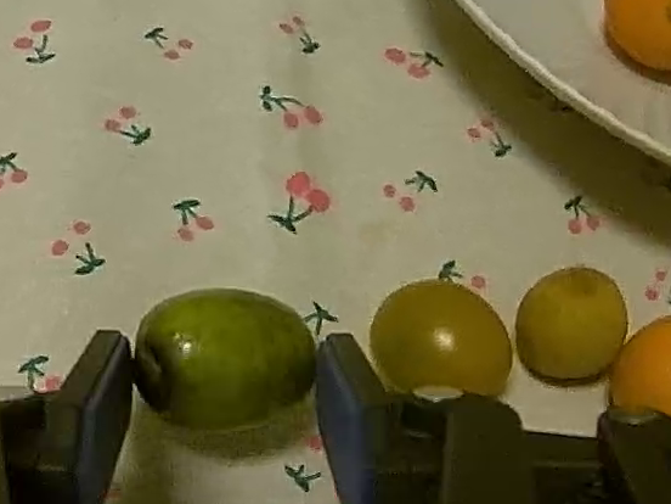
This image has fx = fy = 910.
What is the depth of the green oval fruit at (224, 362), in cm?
15.4
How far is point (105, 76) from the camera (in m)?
0.249
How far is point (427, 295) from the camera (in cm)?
19.0
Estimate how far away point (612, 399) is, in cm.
18.9
